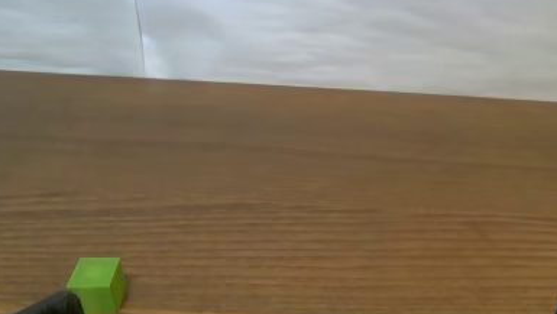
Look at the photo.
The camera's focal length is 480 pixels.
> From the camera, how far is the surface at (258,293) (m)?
0.325
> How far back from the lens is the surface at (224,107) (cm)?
58.0
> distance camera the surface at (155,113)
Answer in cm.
56.5
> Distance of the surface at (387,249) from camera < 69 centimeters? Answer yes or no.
yes
